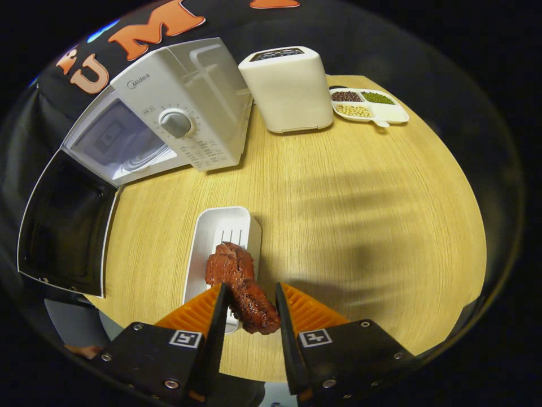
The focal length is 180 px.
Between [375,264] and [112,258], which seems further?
[112,258]

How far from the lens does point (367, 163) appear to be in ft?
0.800

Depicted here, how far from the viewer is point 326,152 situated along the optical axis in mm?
269

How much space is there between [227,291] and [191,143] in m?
0.220

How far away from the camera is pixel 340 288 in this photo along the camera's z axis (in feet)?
0.612

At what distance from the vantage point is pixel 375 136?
257 mm

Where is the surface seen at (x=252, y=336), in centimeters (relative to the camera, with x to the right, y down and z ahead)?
(-1.7, 19.0, 17.3)

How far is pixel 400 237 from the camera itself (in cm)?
19.2

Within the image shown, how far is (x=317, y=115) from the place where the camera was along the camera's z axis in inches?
10.17

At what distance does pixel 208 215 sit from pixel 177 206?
0.121 metres

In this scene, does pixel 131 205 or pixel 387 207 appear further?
pixel 131 205

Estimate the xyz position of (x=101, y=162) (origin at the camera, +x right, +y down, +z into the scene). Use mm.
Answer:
(-439, -134, 320)

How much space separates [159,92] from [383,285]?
14.41 inches

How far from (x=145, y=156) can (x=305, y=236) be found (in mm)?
384

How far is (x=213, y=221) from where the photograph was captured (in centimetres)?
22.8

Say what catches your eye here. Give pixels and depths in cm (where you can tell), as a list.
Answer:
- cream-coloured toaster (286, 87): 21.0 cm
- wooden counter (363, 198): 22.6 cm
- microwave (182, 121): 18.7 cm
- white rectangular tray (222, 238)

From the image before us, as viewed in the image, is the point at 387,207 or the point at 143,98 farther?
the point at 387,207

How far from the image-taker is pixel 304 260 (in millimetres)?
214
